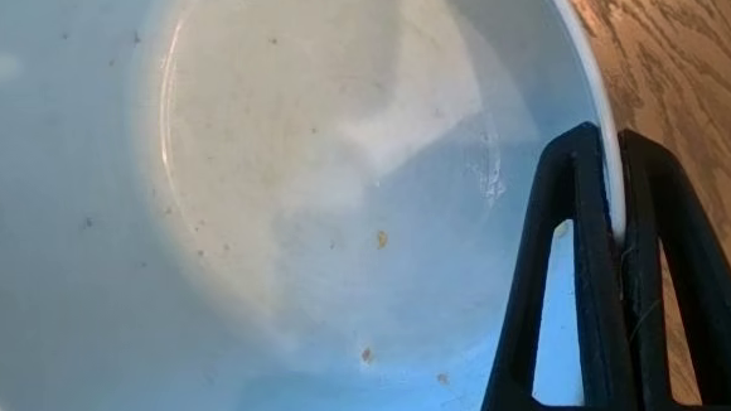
Query: Please report the distance between the lens and the spot at (719, 199). Use cm.
Result: About 62 centimetres.
Query: Tell me the distance from the viewpoint to the spot at (673, 30). Use cm.
Result: About 59 centimetres.
Query: What's the depth of the spot at (643, 111) in this frame, in cm?
Result: About 61 centimetres.
Query: What's the depth to the spot at (698, 165), in cm?
Result: About 61 centimetres.
Query: Length of the straight line joining the spot at (698, 165) and the spot at (677, 49), in cm?
Result: About 10 centimetres.
Query: Camera-to-spot at (710, 11) range, in cm?
Result: About 58 centimetres.
Query: Taking 84 centimetres as the threshold, is the spot at (677, 49) beyond it from the camera?
Result: No.
Query: I'm wondering how far the spot at (719, 199) is from the spot at (673, 30). Use cm.
Result: About 14 centimetres.
